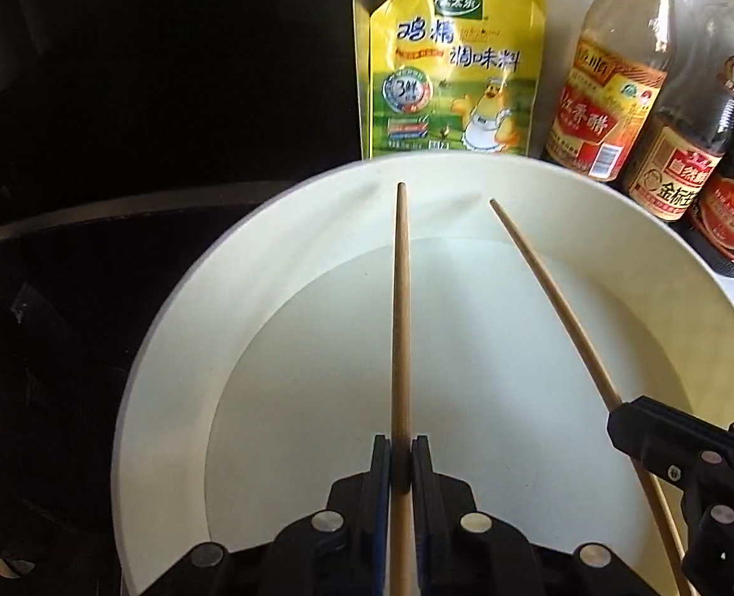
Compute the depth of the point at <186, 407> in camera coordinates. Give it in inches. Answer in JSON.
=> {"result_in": 6.0}
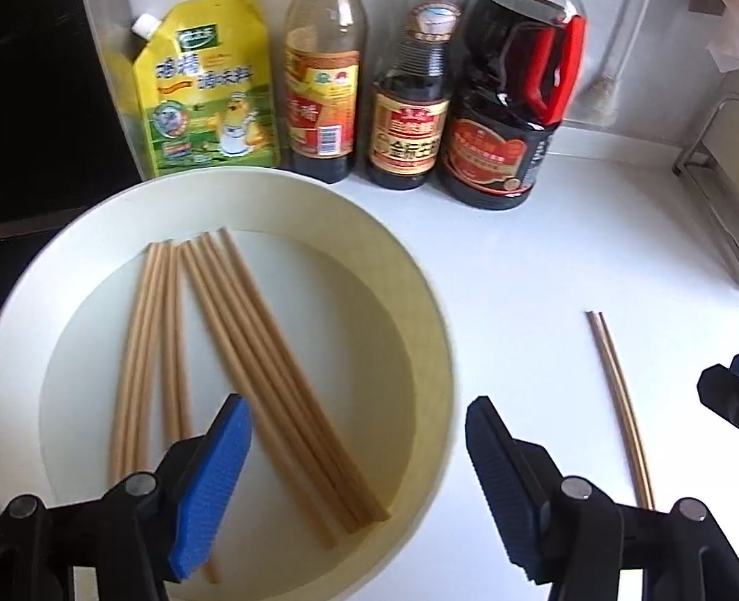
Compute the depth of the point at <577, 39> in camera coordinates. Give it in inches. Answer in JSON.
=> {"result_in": 9.5}
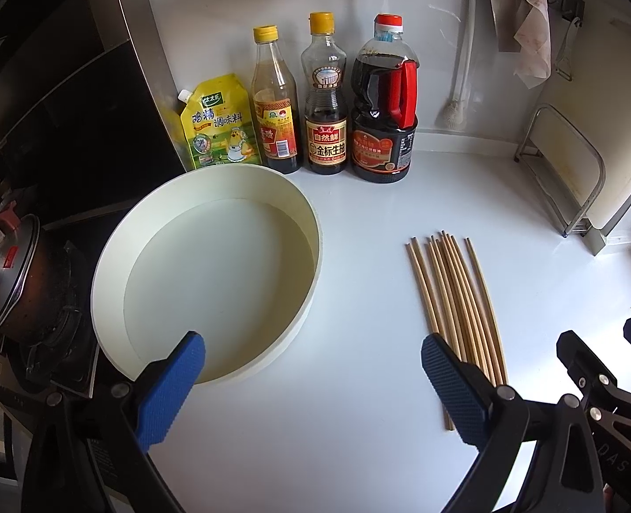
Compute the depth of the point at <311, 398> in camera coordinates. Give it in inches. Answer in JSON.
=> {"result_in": 9.7}
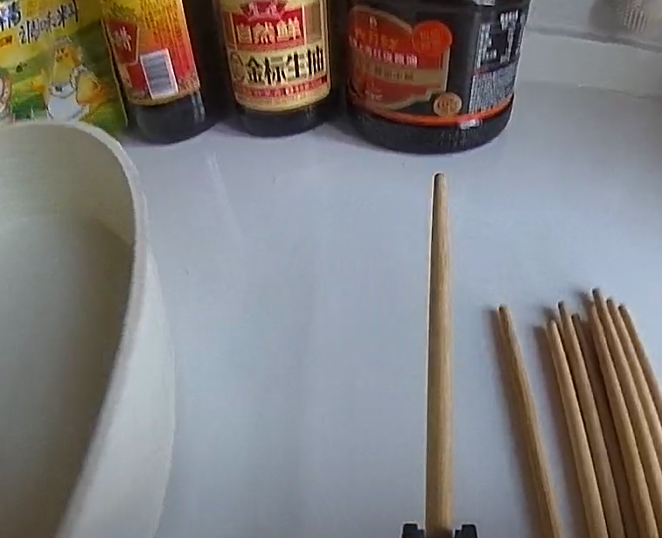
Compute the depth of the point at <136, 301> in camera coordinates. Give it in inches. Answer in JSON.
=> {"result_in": 5.7}
